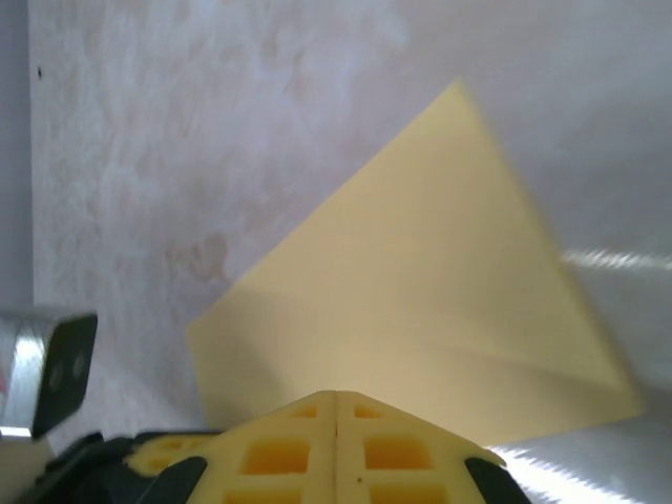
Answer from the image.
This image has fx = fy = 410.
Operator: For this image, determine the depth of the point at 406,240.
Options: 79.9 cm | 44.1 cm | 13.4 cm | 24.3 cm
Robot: 13.4 cm
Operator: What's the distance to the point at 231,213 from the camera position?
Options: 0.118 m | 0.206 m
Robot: 0.206 m
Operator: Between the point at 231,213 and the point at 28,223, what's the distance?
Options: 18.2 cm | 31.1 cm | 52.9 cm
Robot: 52.9 cm
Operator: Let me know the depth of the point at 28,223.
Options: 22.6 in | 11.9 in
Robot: 22.6 in
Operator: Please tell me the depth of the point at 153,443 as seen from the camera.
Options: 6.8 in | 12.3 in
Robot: 6.8 in
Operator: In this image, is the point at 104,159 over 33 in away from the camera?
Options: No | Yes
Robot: No
